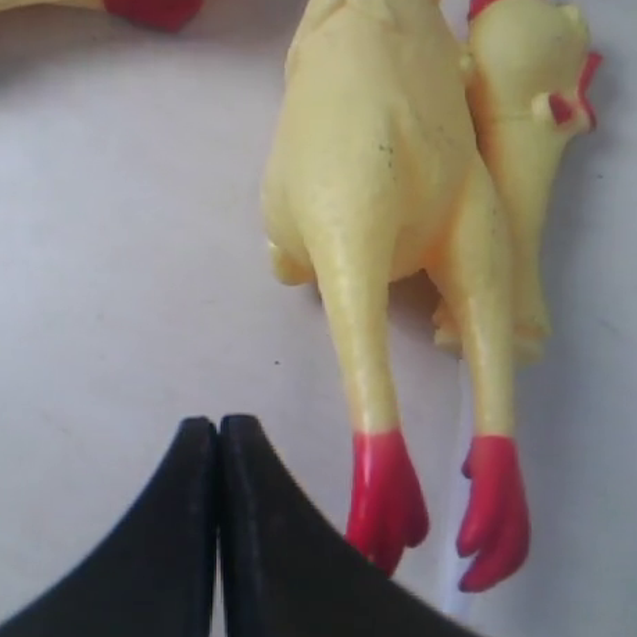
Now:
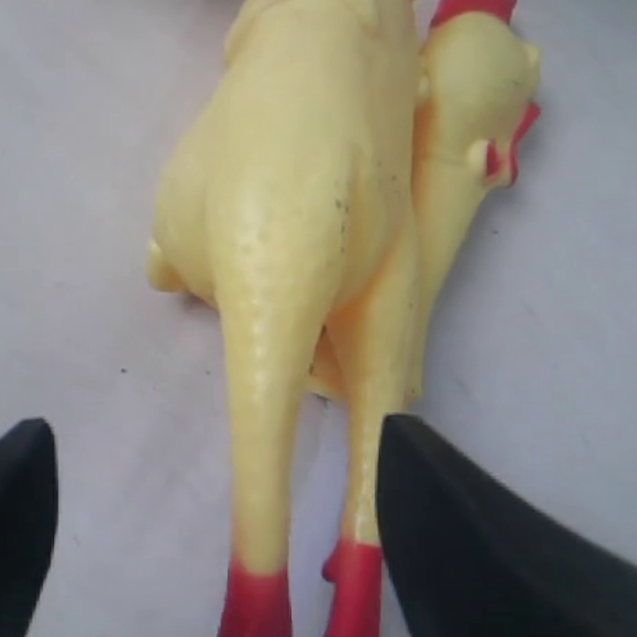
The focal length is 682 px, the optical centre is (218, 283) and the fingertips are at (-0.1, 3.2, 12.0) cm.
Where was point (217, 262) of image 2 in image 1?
[299, 218]
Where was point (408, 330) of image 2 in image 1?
[497, 254]
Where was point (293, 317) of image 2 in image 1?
[362, 234]
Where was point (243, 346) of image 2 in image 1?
[326, 266]
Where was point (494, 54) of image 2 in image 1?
[530, 21]
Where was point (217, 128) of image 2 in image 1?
[284, 130]
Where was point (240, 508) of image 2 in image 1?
[350, 390]
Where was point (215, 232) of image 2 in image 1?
[293, 197]
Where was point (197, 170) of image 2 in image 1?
[278, 165]
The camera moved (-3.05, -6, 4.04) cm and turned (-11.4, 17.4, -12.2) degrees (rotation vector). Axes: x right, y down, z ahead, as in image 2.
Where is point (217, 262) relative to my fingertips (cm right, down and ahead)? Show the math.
Same point in image 1: (299, 218)
Lens distortion: small
With the camera's turn undone = (299, 218) rotated by (11.4, -17.4, 12.2) degrees = (118, 73)
Parallax in y = 73 - 262 = -189 px
Pixels from centre = 73 - 283 = -210 px
Depth = (focal length · move down - pixels from centre · move ahead) / parallax = (682 · (-6) - (-210) · 4.04) / (-189) = (-4092 - (-848.4)) / (-189) = -3243.6 / (-189) = 17.2 cm
Right of the camera = (x - centre x) · depth / focal length = (217 - 218) · 17.2 / 682 = 0.0 cm
Down from the camera = (y - centre y) · depth / focal length = (262 - 283) · 17.2 / 682 = -0.5 cm
From the fingertips = (right, down, depth) - fingertips = (0.0, -0.5, 17.2) - (-0.1, 3.2, 12.0) = (0.1, -3.7, 5.2) cm
Between the fingers? no
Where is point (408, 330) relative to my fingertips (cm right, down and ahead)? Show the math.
Same point in image 1: (497, 254)
Lens distortion: small
With the camera's turn undone = (497, 254) rotated by (11.4, -17.4, 12.2) degrees = (294, 158)
Parallax in y = 158 - 330 = -172 px
Pixels from centre = 158 - 283 = -125 px
Depth = (focal length · move down - pixels from centre · move ahead) / parallax = (682 · (-6) - (-125) · 4.04) / (-172) = (-4092 - (-505)) / (-172) = -3587 / (-172) = 20.9 cm
Right of the camera = (x - centre x) · depth / focal length = (408 - 218) · 20.9 / 682 = 5.8 cm
Down from the camera = (y - centre y) · depth / focal length = (330 - 283) · 20.9 / 682 = 1.4 cm
From the fingertips = (right, down, depth) - fingertips = (5.8, 1.4, 20.9) - (-0.1, 3.2, 12.0) = (5.9, -1.8, 8.9) cm
Between the fingers? no
